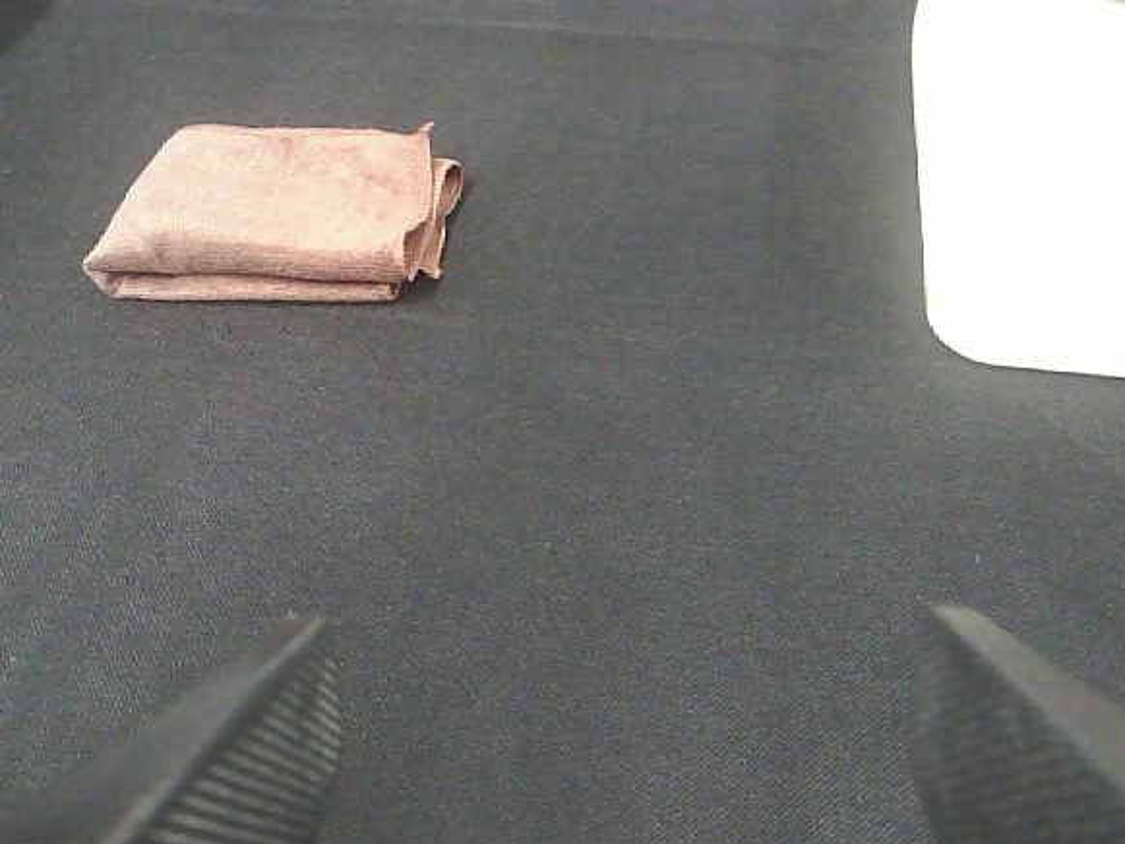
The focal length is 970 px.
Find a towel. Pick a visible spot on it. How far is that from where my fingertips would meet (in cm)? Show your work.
Where the fingertips would meet: at (621, 683), depth ~ 12.0 cm
Towel: at (279, 211), depth ~ 51.6 cm
Ahead = object depth - fingertip depth = 51.6 - 12.0 = 39.6 cm
Right of the fingertips ~ -18.0 cm
Down from the fingertips ~ -14.8 cm
Total distance = sqrt(ahead**2 + right**2 + down**2) = sqrt(39.6**2 + (-18.0)**2 + (-14.8)**2) = 45.9 cm
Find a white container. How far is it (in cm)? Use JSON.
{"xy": [1073, 184], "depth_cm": 55.3}
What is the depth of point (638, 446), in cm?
45.3
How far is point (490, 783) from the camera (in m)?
0.356
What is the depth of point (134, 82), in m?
0.644
